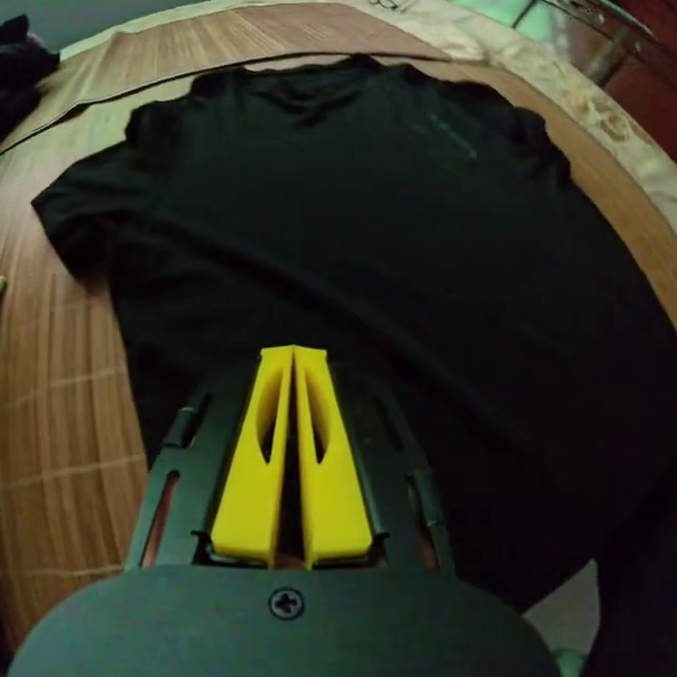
Determine whether the spot at (497, 203) is positioned farther from the camera than the spot at (488, 322).

yes

Has the spot at (408, 313) got more than 9.3 cm of space between it and the camera?

yes

Estimate the distance from the camera to the spot at (343, 498).

6.9 cm

distance from camera to the spot at (513, 224)?

28.7 cm

Which would the camera see as farther away: the spot at (61, 167) or the spot at (433, 325)?

the spot at (61, 167)

